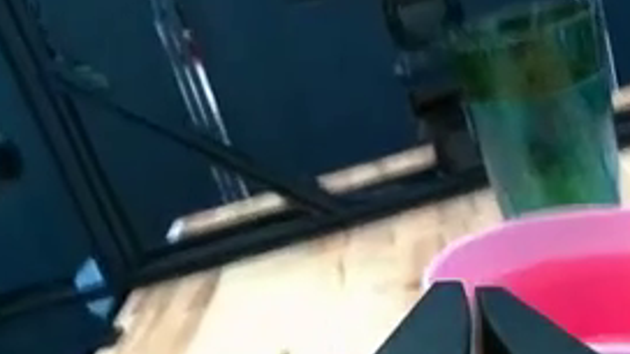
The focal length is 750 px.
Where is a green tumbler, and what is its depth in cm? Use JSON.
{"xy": [526, 52], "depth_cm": 41.3}
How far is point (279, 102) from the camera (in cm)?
169.0
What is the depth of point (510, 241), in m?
0.369
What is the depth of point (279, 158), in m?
1.729
